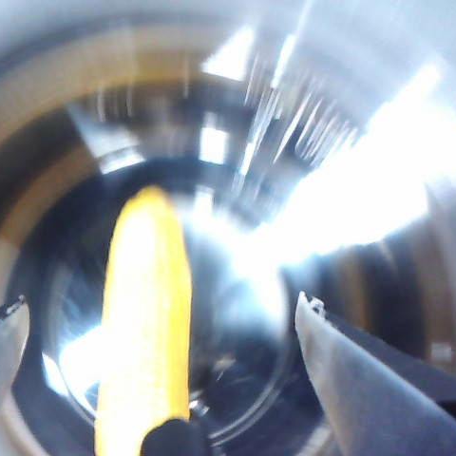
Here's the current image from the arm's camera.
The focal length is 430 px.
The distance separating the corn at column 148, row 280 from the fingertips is 5.3cm.
